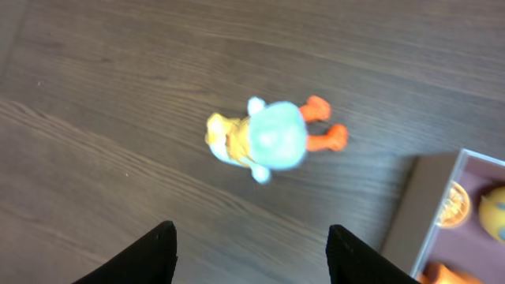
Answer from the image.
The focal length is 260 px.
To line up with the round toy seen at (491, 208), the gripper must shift right.
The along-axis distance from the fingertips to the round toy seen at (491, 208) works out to 12.7cm.
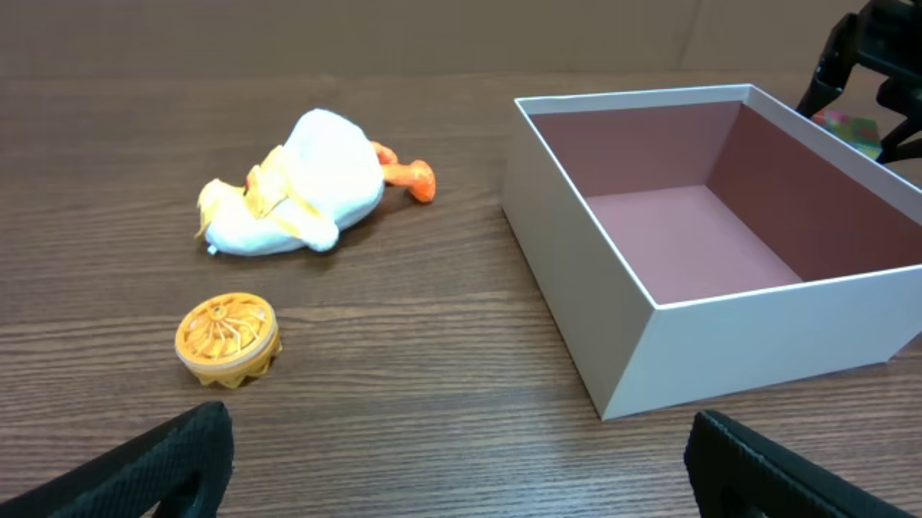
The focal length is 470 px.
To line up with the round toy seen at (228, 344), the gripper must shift left.
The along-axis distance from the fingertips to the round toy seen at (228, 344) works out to 12.9cm.
